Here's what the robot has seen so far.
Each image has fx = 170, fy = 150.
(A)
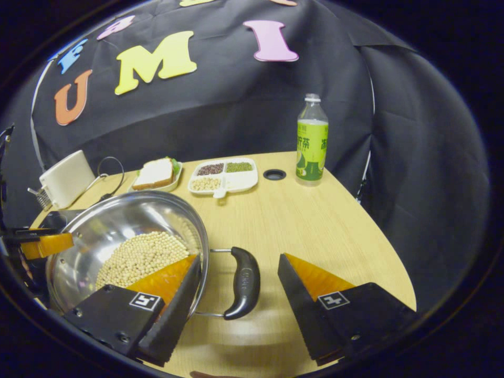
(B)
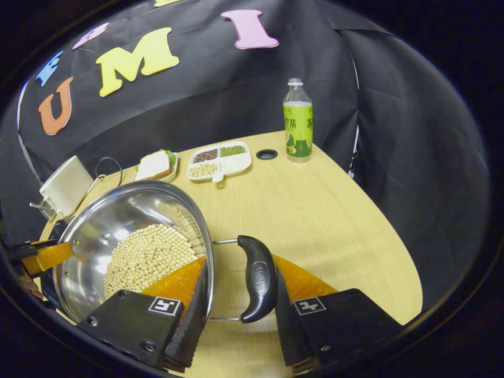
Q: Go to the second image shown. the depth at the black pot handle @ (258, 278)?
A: 9.4 cm from the camera.
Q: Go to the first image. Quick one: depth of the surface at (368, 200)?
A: 75.0 cm.
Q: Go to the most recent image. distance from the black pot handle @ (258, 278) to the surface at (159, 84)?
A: About 71.9 cm, straight-line.
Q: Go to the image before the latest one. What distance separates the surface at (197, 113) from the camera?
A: Estimated at 55.5 cm.
